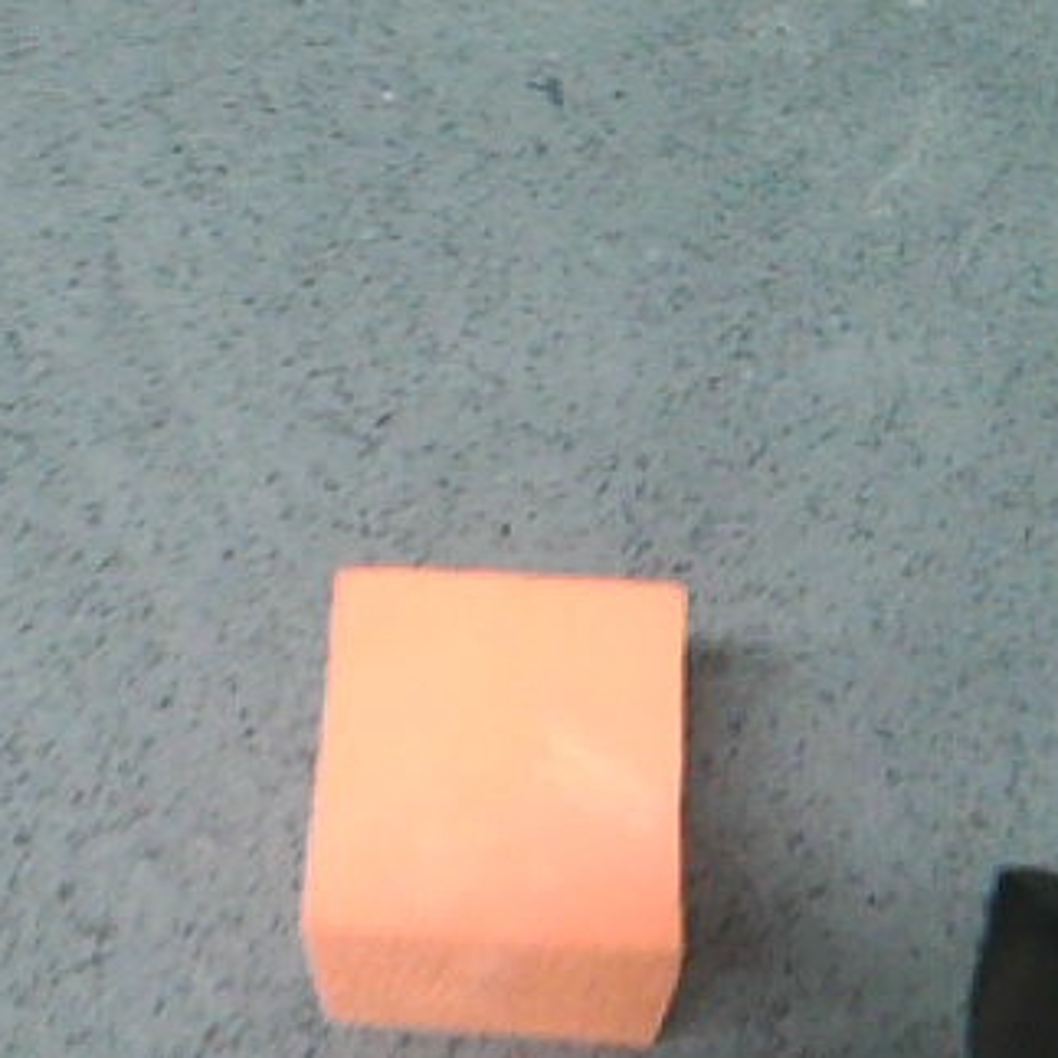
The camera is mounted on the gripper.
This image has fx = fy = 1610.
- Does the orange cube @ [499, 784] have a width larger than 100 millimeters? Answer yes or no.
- No
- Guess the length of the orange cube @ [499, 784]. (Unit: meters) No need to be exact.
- 0.08 meters
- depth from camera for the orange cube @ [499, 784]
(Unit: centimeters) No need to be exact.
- 25 centimeters
